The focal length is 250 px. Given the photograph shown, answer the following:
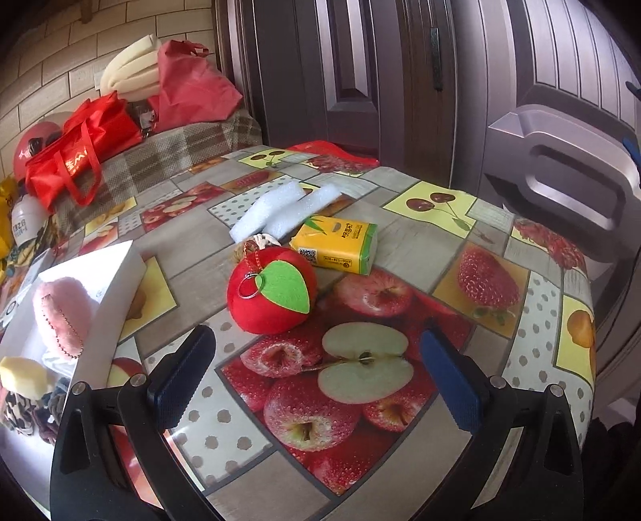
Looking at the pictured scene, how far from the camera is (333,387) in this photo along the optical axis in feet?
0.45

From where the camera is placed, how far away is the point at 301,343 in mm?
164

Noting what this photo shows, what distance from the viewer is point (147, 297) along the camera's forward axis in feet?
0.69

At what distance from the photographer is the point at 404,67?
363mm

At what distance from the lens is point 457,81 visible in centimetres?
32.0

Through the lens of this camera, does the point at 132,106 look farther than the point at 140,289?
Yes

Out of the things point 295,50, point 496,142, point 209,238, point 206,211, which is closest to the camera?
point 209,238

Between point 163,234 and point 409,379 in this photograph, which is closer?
point 409,379

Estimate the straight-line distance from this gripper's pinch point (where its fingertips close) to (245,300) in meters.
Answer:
0.05

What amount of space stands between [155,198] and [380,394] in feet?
1.77

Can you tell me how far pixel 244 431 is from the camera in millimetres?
116

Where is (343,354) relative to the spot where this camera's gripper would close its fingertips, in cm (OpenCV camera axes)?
(1.7, 2.6, 2.4)

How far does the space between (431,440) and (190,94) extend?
2.755 ft

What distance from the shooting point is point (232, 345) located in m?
0.17

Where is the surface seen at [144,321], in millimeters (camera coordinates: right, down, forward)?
(-162, 56, 185)

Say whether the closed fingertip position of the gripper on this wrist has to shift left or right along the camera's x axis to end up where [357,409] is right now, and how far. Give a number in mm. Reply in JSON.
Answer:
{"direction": "right", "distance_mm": 23}

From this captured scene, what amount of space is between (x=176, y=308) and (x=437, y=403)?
0.22 m

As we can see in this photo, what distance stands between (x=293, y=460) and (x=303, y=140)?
3.070 feet

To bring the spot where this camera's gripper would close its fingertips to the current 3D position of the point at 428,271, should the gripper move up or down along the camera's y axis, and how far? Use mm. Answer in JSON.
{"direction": "up", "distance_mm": 26}

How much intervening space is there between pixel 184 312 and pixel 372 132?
0.69 meters

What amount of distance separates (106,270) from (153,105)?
2.386ft

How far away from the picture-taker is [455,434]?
0.328ft

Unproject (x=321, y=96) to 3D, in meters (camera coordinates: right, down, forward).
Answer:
(0.015, -0.570, 0.714)

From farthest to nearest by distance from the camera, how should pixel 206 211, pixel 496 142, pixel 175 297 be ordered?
1. pixel 496 142
2. pixel 206 211
3. pixel 175 297

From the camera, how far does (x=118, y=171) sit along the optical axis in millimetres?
494

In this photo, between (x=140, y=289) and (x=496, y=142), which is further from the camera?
(x=496, y=142)

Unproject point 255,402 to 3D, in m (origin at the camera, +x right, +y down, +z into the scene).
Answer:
(-0.038, 0.086, 0.131)
